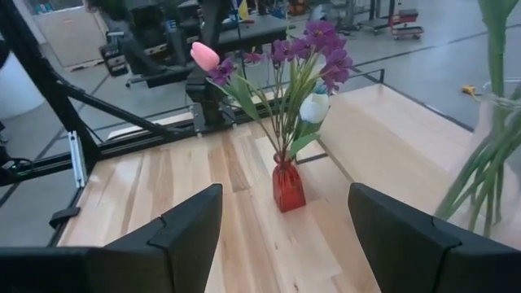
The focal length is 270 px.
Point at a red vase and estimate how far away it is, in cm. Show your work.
Position in the image: (288, 190)
Opposite edges: (272, 184), (299, 178)
Span in the image = sqrt((299 - 272)^2 + (184 - 178)^2) = 28 px
Actual span ≈ 5.3 cm
Distance from the camera = focal length * actual span / span in the image = 270 * 5.3 / 28 = 51.1 cm
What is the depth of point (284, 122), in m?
0.41
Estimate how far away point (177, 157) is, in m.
0.71
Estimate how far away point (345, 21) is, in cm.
436.8
